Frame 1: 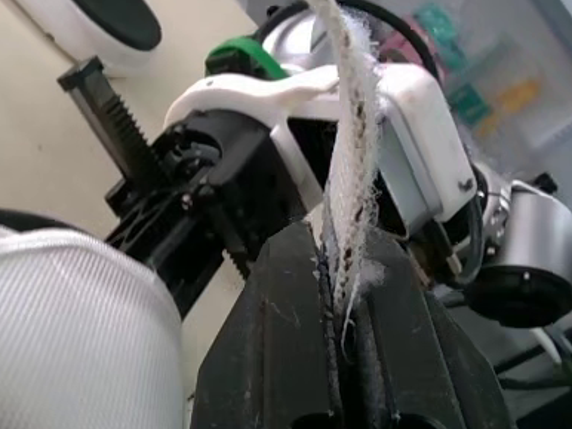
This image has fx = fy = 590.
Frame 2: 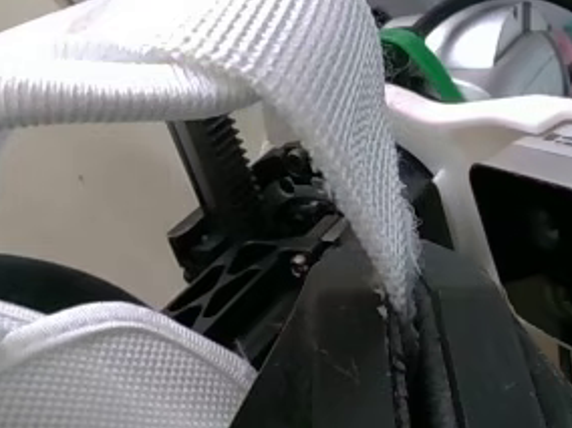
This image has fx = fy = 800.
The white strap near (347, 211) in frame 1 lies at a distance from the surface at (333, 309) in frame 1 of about 0.5 inches.
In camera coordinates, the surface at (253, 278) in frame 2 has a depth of 6.4 inches.
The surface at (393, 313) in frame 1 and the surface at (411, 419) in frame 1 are 0.5 inches apart.
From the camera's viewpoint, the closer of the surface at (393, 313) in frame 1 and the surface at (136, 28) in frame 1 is the surface at (393, 313) in frame 1.
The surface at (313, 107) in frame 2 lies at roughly 2.7 inches from the camera.
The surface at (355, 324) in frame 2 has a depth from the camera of 2.9 inches.
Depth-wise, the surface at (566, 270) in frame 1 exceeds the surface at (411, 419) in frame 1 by 10.5 inches.
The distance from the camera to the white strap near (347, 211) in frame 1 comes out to 3.0 inches.
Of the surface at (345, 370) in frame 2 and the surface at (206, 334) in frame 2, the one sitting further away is the surface at (206, 334) in frame 2.
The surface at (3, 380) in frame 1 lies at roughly 4.0 inches from the camera.
